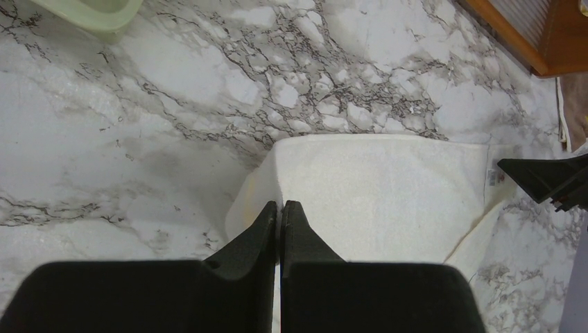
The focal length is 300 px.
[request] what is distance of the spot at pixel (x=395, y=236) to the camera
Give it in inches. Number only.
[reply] 14.9
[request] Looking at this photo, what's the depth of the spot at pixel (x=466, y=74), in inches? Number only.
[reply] 16.3
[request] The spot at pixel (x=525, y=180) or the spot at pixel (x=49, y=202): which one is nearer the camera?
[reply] spot at pixel (x=49, y=202)
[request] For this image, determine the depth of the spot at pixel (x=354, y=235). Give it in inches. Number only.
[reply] 13.6
